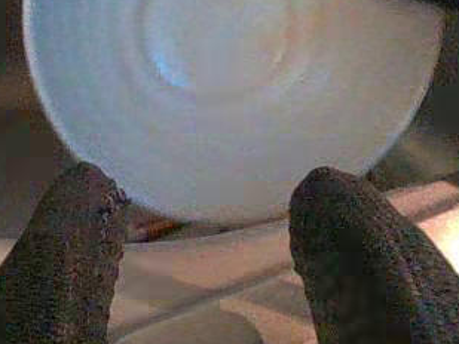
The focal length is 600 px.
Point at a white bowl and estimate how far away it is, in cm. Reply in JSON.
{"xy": [213, 61], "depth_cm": 26.2}
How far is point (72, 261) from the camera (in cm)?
7.4
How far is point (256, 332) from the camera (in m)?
0.12
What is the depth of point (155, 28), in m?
0.26
